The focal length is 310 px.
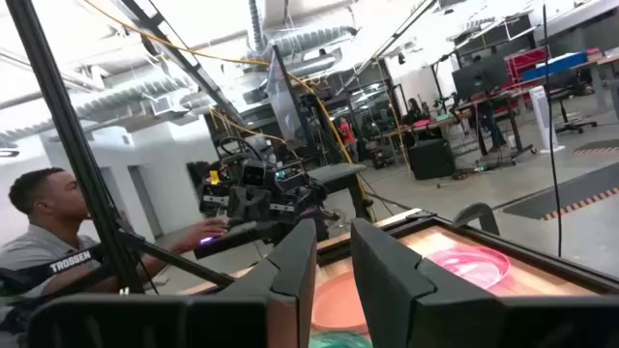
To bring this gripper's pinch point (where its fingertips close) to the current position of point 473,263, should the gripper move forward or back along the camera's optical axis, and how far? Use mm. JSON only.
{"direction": "forward", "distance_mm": 431}

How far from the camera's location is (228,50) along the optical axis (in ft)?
15.10

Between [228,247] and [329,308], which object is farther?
[228,247]

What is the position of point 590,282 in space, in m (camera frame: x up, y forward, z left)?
(-0.136, 0.394, -0.357)

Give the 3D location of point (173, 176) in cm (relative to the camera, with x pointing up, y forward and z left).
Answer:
(-1.5, 516.6, 223.6)

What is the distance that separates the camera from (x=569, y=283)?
41.6 centimetres

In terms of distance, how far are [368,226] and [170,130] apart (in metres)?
5.64

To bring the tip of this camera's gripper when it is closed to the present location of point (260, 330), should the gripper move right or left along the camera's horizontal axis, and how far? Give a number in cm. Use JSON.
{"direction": "left", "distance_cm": 1.6}

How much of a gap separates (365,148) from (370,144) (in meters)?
0.12

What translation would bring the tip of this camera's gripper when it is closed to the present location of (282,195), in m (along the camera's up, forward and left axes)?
(-0.022, 0.518, 0.063)

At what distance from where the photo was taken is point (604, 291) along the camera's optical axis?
378 mm

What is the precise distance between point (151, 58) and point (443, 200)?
417.9 centimetres

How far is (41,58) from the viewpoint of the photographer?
61.4cm

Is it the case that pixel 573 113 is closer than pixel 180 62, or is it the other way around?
pixel 180 62

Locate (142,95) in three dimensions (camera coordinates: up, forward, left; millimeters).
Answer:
(1200, 4662, 2488)

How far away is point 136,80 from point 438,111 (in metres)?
4.38

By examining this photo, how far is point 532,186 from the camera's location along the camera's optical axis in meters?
3.05

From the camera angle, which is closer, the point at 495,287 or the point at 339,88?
the point at 495,287

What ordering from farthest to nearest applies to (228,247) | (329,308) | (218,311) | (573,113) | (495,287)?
(573,113) → (228,247) → (329,308) → (495,287) → (218,311)

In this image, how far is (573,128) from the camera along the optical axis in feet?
14.63

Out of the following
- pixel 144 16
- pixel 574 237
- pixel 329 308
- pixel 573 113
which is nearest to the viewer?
pixel 329 308

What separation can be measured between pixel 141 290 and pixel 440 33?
5.80 metres

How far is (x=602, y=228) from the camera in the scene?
6.525 ft

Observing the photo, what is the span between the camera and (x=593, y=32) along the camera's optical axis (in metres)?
4.42

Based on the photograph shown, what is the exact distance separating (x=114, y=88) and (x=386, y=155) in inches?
166.72

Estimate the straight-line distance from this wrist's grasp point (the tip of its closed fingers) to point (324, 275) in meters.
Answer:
0.61

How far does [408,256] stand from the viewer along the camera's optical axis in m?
0.08
